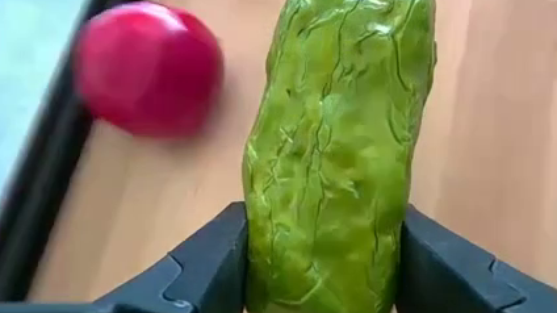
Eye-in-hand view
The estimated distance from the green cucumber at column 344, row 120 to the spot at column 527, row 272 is 6.6 inches.
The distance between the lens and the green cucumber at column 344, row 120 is 3.4 inches.
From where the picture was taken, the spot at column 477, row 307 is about 2.4 inches away.
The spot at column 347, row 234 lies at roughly 3.3 inches from the camera.
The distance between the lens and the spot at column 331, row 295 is 3.3 inches.
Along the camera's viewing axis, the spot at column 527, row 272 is 8.0 inches out.
